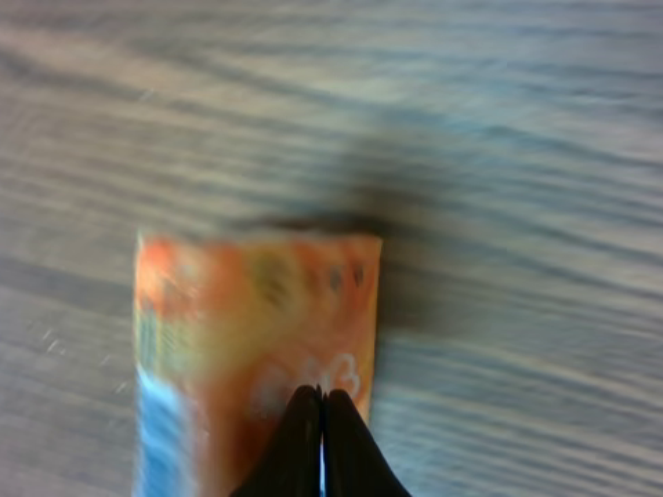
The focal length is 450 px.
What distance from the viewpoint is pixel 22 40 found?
13.5cm

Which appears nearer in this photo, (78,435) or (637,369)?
(637,369)

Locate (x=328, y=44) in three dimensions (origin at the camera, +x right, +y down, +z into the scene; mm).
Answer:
(-1, -56, 122)

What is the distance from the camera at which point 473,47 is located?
117mm

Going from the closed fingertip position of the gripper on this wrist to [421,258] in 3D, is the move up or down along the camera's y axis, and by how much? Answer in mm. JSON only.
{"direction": "up", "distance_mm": 32}

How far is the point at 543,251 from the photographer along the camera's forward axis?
0.391ft

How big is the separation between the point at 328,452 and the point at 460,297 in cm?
6.8

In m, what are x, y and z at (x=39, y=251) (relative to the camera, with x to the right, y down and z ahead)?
(-0.093, 0.001, 0.140)

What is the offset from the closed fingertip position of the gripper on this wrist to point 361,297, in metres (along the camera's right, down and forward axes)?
(0.009, -0.022, 0.022)

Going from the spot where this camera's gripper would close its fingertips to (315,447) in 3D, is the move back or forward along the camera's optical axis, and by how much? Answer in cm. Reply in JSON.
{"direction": "back", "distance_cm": 2.4}

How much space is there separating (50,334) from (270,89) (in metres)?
0.105

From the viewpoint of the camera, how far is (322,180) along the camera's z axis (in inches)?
4.94

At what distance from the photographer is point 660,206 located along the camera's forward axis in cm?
11.4

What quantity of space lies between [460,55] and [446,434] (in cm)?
10.4

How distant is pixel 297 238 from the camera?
0.419ft

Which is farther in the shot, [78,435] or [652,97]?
[78,435]

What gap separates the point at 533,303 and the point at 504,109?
0.052 metres

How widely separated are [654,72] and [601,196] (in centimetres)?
3.3

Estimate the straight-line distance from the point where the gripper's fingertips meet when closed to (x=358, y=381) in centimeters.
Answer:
2.6

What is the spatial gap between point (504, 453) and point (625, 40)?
11.3 cm

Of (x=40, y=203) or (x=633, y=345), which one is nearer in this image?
(x=633, y=345)

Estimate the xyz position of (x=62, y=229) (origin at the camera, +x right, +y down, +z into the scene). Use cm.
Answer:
(-8.4, -0.6, 13.8)

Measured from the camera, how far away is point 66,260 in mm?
139

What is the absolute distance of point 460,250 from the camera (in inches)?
4.81

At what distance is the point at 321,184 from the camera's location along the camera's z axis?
126 mm
